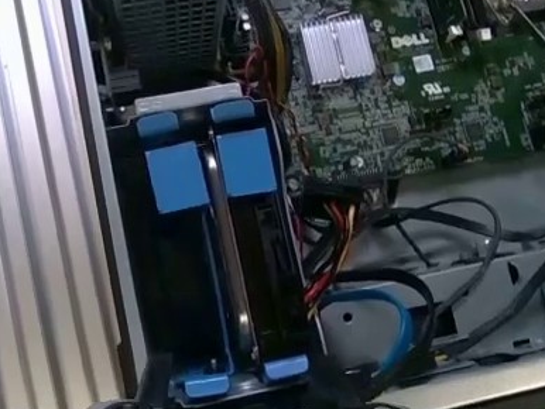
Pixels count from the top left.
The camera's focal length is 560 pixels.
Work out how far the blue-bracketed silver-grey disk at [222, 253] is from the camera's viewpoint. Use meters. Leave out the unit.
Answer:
0.231
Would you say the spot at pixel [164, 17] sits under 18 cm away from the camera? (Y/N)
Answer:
N
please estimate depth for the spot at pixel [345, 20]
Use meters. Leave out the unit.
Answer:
0.385
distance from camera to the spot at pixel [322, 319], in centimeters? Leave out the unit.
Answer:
28.1
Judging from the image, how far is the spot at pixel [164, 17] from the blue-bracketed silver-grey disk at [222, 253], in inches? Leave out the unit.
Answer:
4.7
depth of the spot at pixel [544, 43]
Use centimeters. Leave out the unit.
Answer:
41.8
